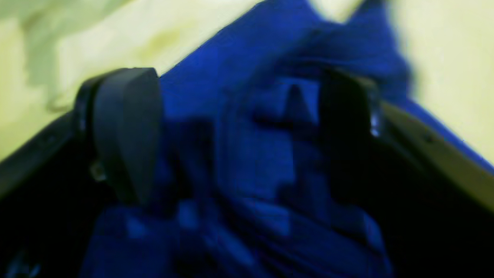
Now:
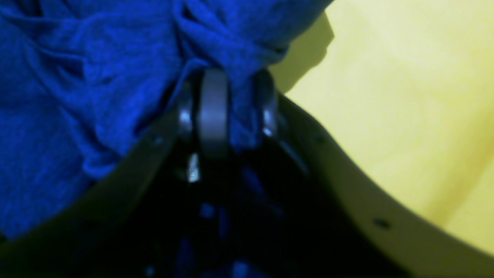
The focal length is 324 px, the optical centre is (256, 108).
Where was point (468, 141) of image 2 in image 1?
out of view
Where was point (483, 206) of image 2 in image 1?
out of view
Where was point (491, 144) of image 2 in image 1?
out of view
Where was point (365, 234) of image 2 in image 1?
on the gripper
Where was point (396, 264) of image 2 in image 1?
on the gripper
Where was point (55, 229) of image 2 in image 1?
on the gripper
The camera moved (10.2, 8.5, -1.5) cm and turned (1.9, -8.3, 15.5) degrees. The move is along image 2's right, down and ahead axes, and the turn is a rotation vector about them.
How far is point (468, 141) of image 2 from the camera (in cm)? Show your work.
Match in image 1: out of view, so can't triangulate
Depth ≈ 14.9 cm
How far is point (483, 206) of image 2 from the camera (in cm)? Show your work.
Match in image 1: out of view, so can't triangulate
Depth ≈ 14.6 cm
